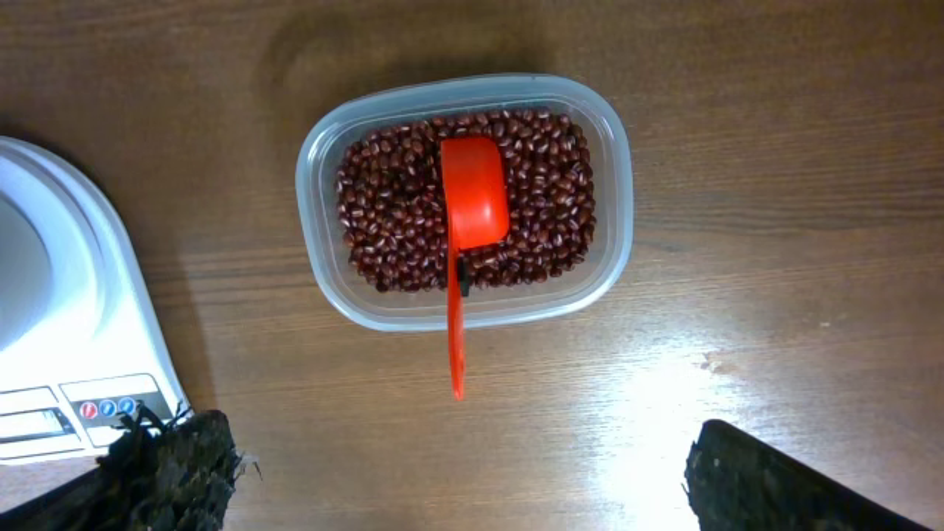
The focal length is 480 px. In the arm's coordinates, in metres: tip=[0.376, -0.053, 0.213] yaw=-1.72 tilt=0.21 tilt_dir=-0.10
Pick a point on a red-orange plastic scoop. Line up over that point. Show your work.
Red-orange plastic scoop: pixel (474, 183)
Spot straight below the gripper: (472, 260)
Offset right in the picture ≈ 0.001 m
Offset up in the picture ≈ 0.042 m
Picture right, in the arm's axes = (cos(yaw), sin(yaw)) = (cos(-1.72), sin(-1.72)) = (-0.149, -0.989)
Picture up, in the arm's axes = (-sin(yaw), cos(yaw)) = (0.989, -0.149)
Move = offset right × picture right + offset up × picture up = 0.001 × (-0.149, -0.989) + 0.042 × (0.989, -0.149) = (0.041, -0.007) m
New position = tip + move = (0.376, -0.053) + (0.041, -0.007) = (0.417, -0.060) m
Length of the move = √(0.041² + (-0.007)²) = 0.042 m
Already lined up (within 0.02 m)? 0.042 ≥ 0.02, so no
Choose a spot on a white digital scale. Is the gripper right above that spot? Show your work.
White digital scale: pixel (86, 369)
Spot straight below the gripper: (472, 260)
Offset right in the picture ≈ -0.256 m
Offset up in the picture ≈ -0.084 m
Picture right, in the arm's axes = (cos(yaw), sin(yaw)) = (cos(-1.72), sin(-1.72)) = (-0.149, -0.989)
Picture up, in the arm's axes = (-sin(yaw), cos(yaw)) = (0.989, -0.149)
Move = offset right × picture right + offset up × picture up = -0.256 × (-0.149, -0.989) + (-0.084) × (0.989, -0.149) = (-0.045, 0.266) m
New position = tip + move = (0.376, -0.053) + (-0.045, 0.266) = (0.331, 0.213) m
Length of the move = √((-0.045)² + 0.266²) = 0.270 m
Lined up (within 0.02 m)? 0.270 ≥ 0.02, so no
